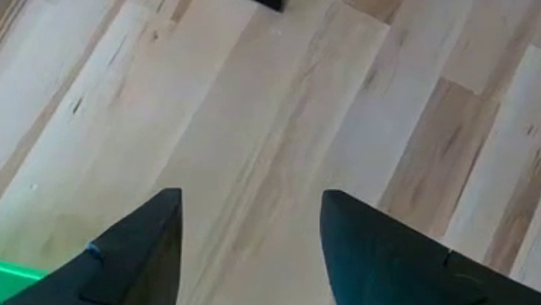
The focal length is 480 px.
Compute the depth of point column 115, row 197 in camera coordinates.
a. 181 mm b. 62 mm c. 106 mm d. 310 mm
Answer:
d.
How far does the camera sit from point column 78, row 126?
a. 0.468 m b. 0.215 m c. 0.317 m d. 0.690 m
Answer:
c.
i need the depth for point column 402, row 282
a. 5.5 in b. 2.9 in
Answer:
b.
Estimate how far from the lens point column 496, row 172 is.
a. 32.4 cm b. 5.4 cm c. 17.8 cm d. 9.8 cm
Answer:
a.
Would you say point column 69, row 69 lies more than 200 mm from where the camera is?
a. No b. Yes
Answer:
b.
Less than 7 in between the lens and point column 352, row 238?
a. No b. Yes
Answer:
b.
